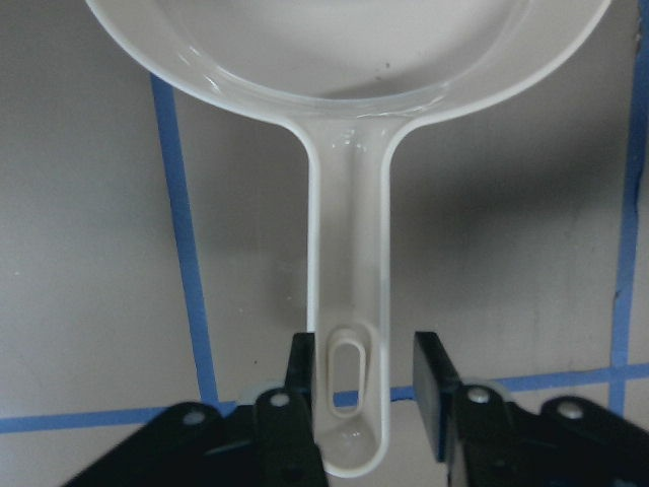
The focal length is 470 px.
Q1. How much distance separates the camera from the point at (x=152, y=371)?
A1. Roughly 261mm

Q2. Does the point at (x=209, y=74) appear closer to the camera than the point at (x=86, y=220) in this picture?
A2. Yes

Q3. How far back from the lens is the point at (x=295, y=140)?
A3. Roughly 237mm

